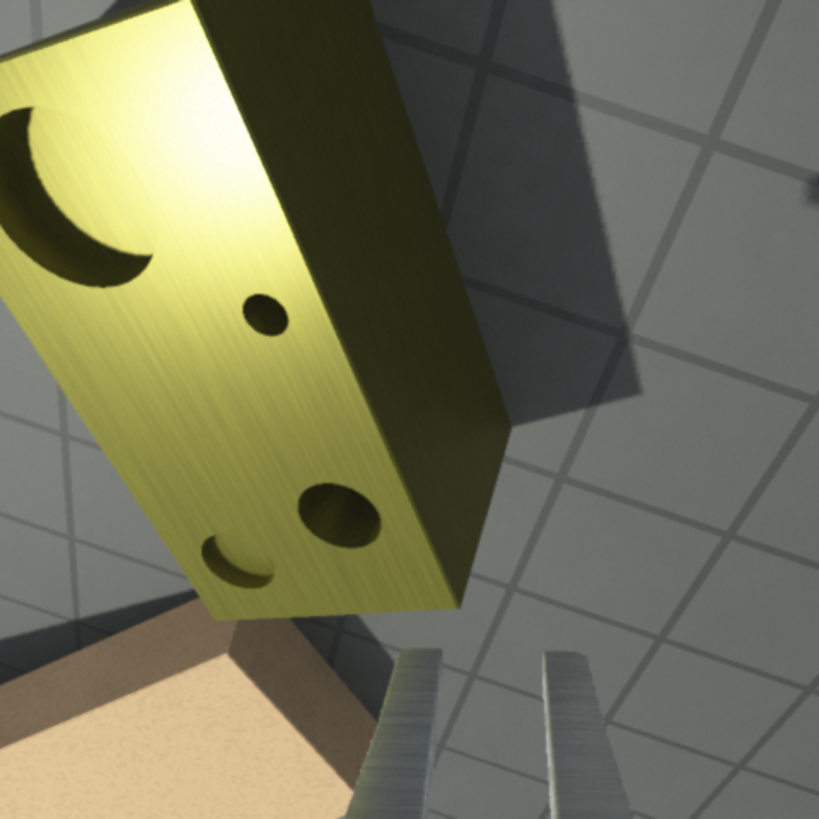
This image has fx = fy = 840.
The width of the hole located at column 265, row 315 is 0.3 inches.
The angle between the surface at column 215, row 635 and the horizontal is 90 deg.
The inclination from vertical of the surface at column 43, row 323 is 90 deg.
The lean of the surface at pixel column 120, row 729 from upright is 75 deg.
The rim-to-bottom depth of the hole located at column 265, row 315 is 0.3 inches.
